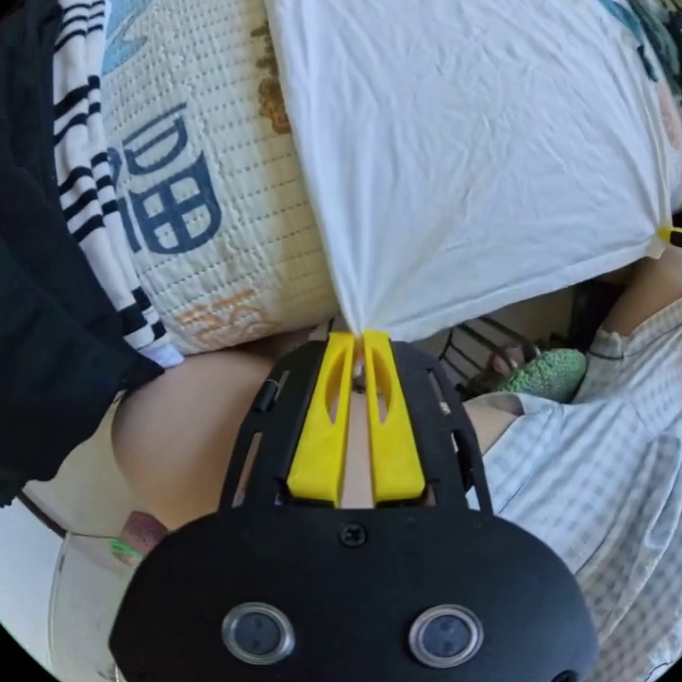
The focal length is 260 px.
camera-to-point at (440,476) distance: 6.3 centimetres
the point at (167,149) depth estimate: 12.0 centimetres
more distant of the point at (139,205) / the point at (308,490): the point at (139,205)
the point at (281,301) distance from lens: 20.0 centimetres
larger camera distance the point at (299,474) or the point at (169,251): the point at (169,251)
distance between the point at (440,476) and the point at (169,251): 19.4 centimetres
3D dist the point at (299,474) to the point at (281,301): 15.2 centimetres
